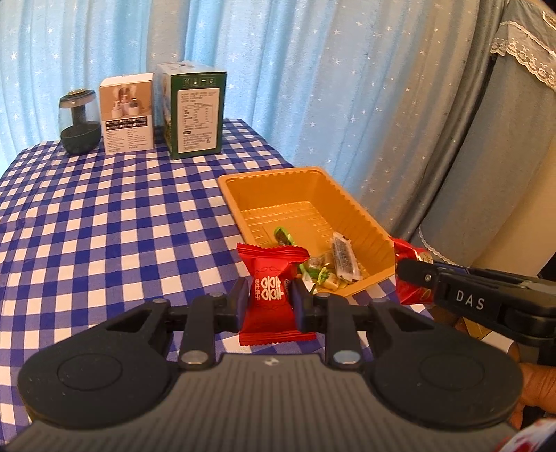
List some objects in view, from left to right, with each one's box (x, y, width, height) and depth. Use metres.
1. dark transparent container: [59, 89, 42, 66]; 0.521 m
2. white and brown box: [99, 73, 55, 81]; 0.499 m
3. green cardboard box: [156, 61, 71, 98]; 0.493 m
4. blue curtain: [185, 0, 248, 192]; 0.826 m
5. orange plastic basket: [218, 167, 177, 129]; 0.519 m
6. clear wrapped snack: [332, 232, 30, 50]; 0.368 m

